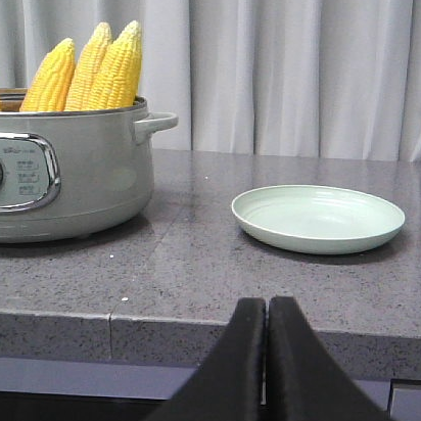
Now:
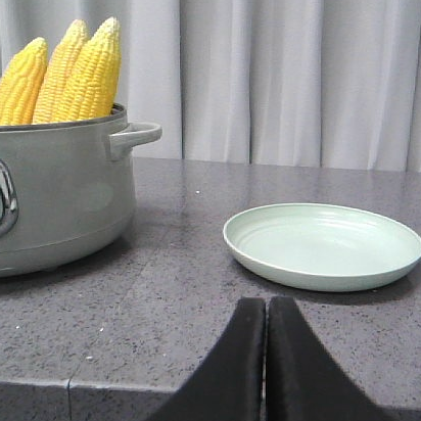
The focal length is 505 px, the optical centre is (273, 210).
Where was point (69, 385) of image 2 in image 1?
[111, 318]
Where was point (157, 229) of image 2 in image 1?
[173, 207]
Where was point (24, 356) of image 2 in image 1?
[71, 298]
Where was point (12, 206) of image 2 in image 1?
[56, 180]
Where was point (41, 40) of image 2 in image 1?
[70, 40]
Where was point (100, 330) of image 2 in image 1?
[132, 280]
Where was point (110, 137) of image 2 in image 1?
[135, 124]
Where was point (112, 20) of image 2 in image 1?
[135, 23]
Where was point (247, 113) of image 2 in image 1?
[251, 108]
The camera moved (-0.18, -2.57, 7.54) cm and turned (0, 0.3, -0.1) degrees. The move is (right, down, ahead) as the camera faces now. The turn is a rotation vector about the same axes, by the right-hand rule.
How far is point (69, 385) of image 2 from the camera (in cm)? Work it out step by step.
Same point in image 1: (111, 318)
Lens distortion: small
Without the rotation = (111, 318) rotated by (0, -0.3, 0.1) degrees = (108, 318)
Parallax in y = 318 - 385 = -67 px
Pixels from centre = 318 - 210 = 108 px
Depth = (focal length * move down - pixels from centre * move ahead) / parallax = (505 * (-2.57) - 108 * 7.54) / (-67) = (-1297.85 - 814.32) / (-67) = -2112.17 / (-67) = 31.5 cm
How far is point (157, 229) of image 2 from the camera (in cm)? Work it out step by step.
Same point in image 1: (173, 207)
Lens distortion: small
Without the rotation = (173, 207) rotated by (0, -0.3, 0.1) degrees = (170, 207)
Parallax in y = 207 - 229 = -22 px
Pixels from centre = 207 - 210 = -3 px
Depth = (focal length * move down - pixels from centre * move ahead) / parallax = (505 * (-2.57) - (-3) * 7.54) / (-22) = (-1297.85 - (-22.62)) / (-22) = -1275.23 / (-22) = 58.0 cm
